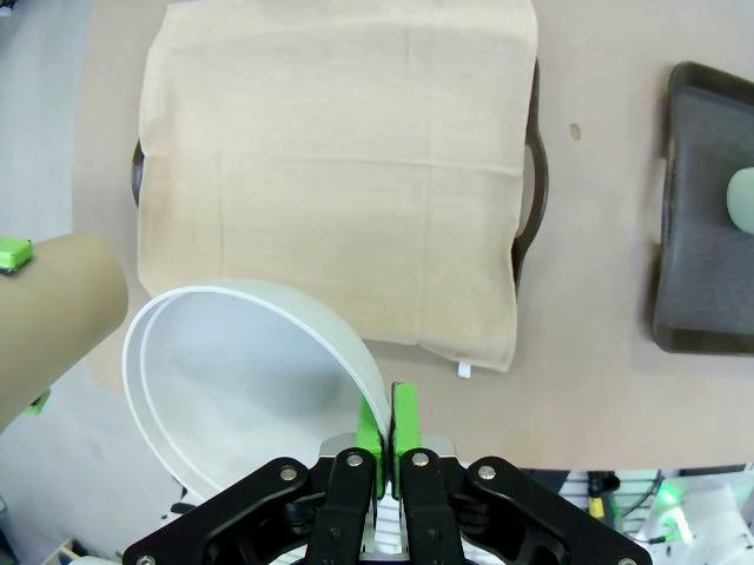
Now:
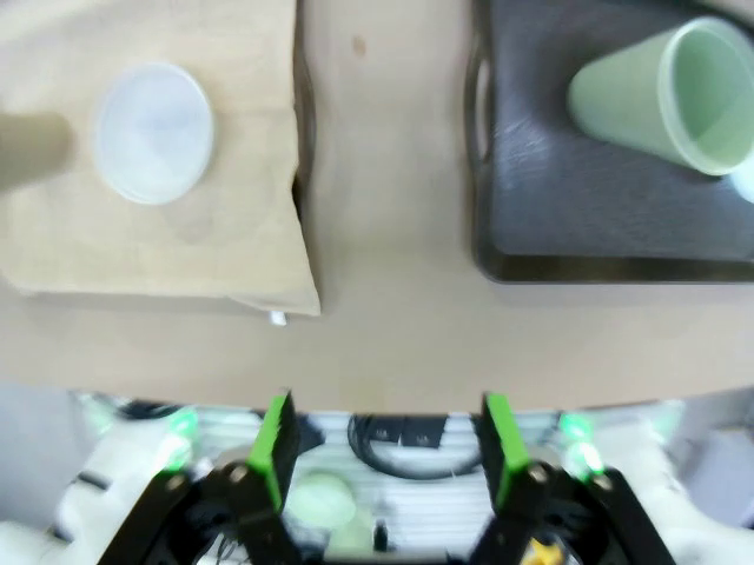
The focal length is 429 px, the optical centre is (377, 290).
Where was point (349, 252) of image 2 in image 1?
[544, 314]
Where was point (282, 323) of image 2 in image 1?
[466, 375]
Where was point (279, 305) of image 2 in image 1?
[472, 358]
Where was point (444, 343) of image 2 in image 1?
[606, 403]
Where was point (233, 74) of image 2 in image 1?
[465, 134]
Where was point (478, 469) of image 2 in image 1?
hidden
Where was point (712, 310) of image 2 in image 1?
out of view
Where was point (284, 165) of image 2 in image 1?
[506, 228]
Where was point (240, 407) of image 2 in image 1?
hidden
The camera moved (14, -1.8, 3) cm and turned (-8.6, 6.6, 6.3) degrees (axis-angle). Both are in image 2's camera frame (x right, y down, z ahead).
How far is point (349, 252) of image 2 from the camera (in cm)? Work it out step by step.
In image 1: (544, 314)
Lens distortion: too large to triangulate
Depth ≈ 38.0 cm
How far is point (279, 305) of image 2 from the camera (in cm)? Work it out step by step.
In image 1: (472, 358)
Lens distortion: small
Corrected for the turn = (472, 358) rotated by (8.6, -6.6, -6.3) degrees = (424, 285)
Disparity in x = 424 - 279 = 145 px
Pixels from centre = 424 - 377 = 47 px
Depth = (focal length · move right - pixels from centre · move ahead) / disparity = (429 · 14 - 47 · 3) / 145 = (6006 - 141) / 145 = 5865 / 145 = 40.4 cm
